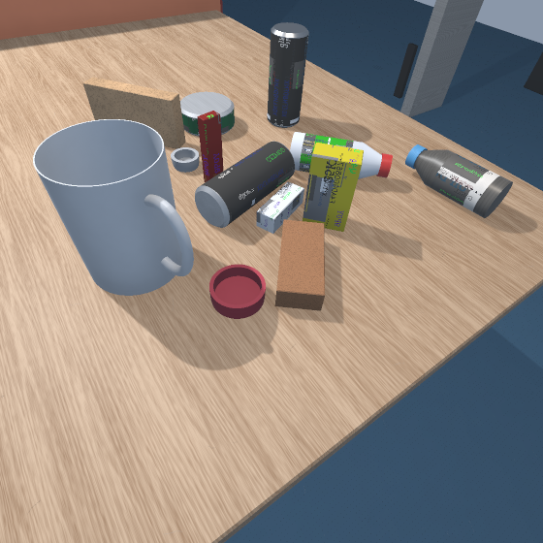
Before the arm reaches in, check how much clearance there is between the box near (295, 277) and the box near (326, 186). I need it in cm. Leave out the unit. 2.1
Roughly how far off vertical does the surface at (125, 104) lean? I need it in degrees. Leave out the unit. 0
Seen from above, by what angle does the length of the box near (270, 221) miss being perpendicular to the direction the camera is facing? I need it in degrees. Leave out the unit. 58
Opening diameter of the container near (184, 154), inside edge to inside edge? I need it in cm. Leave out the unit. 2.8
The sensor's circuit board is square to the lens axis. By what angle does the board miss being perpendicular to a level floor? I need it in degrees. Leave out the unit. 49
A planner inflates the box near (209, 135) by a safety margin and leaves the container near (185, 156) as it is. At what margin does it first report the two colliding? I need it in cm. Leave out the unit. 2.9
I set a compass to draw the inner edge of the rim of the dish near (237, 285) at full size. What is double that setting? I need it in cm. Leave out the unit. 4.7
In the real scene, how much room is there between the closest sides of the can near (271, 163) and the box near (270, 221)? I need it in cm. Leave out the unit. 0.7
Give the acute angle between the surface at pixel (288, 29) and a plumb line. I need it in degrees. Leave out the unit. 88
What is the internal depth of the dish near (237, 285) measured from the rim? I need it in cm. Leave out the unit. 1.4
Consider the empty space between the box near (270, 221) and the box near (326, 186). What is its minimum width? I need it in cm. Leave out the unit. 1.0
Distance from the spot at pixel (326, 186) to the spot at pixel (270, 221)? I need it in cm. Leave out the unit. 7.4
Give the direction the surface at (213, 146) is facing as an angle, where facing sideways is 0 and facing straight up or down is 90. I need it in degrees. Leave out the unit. 0
